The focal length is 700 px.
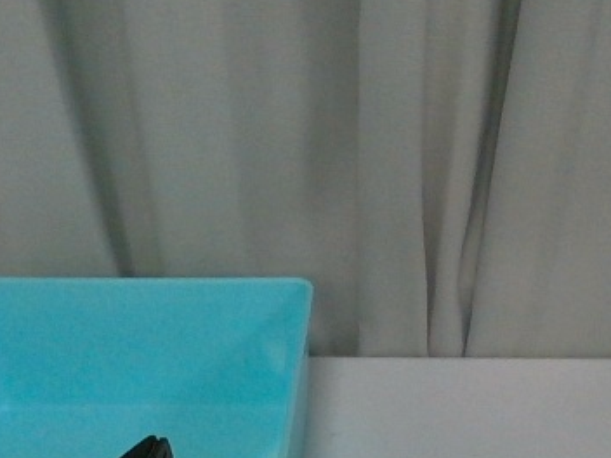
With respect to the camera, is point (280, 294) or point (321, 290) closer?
point (280, 294)

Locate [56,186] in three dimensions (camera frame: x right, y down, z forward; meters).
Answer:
(-0.160, -0.026, 0.473)

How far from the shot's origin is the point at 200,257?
50.9 centimetres

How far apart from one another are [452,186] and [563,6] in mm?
126

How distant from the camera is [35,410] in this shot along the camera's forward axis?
502mm

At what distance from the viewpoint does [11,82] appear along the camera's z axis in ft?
1.454

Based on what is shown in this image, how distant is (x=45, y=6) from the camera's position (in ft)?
1.392

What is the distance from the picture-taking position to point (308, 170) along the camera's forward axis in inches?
18.66

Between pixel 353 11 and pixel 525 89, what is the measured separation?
112 mm

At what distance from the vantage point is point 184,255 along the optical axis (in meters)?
0.509

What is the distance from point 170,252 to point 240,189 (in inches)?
2.92

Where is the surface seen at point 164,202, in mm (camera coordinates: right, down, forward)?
(-95, -17, 487)

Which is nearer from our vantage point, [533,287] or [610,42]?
[610,42]

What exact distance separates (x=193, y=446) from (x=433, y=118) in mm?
264

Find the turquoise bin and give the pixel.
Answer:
(87, 373)

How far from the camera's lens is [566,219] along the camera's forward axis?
455 millimetres

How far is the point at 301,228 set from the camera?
0.496 meters

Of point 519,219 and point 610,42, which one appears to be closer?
point 610,42
